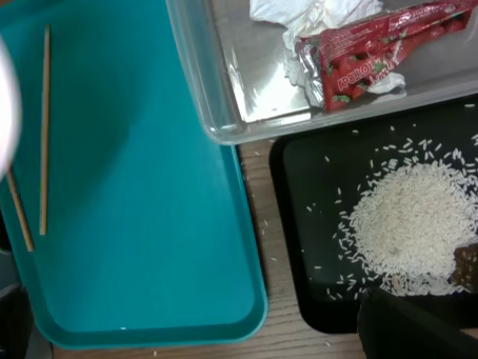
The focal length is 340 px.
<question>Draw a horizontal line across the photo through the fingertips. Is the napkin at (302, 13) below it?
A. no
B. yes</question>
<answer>A.</answer>
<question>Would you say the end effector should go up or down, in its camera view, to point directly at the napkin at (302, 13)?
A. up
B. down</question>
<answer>A.</answer>
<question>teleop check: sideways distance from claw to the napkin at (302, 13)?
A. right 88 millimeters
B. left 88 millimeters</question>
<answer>A.</answer>
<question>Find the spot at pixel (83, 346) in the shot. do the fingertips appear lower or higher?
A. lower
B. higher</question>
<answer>B.</answer>
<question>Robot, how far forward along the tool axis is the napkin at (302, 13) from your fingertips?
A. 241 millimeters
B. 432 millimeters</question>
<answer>A.</answer>
